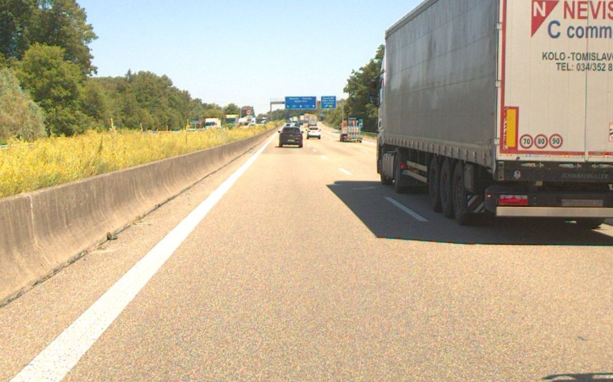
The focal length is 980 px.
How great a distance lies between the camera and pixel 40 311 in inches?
341

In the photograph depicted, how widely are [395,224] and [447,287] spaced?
22.5 ft

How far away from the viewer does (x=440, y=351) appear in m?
7.17

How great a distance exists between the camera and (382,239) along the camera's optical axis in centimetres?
1456

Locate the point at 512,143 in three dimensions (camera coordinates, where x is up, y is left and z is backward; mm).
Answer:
(574, -2606, -12298)

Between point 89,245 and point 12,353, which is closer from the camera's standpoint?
point 12,353

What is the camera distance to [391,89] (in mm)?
25939

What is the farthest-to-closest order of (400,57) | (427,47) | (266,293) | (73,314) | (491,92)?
(400,57), (427,47), (491,92), (266,293), (73,314)

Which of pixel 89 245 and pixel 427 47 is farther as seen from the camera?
pixel 427 47

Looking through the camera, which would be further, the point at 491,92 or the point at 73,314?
the point at 491,92

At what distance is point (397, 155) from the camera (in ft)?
84.9

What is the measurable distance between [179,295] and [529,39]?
5485 mm

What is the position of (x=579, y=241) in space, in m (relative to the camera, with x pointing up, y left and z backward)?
(-0.71, -4.11, -14.77)

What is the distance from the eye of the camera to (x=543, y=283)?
10435 mm

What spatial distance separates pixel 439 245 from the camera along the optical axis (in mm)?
13900

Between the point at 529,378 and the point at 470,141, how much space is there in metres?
8.94

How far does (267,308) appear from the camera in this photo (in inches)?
350

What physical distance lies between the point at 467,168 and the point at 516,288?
5927 millimetres

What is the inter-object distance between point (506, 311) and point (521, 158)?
3.73 meters

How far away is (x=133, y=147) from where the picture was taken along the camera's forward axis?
24.0m

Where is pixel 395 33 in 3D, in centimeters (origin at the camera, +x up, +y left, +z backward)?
(386, -229, -2486)

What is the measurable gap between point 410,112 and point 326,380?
16.2m

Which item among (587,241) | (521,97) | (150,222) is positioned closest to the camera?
(521,97)
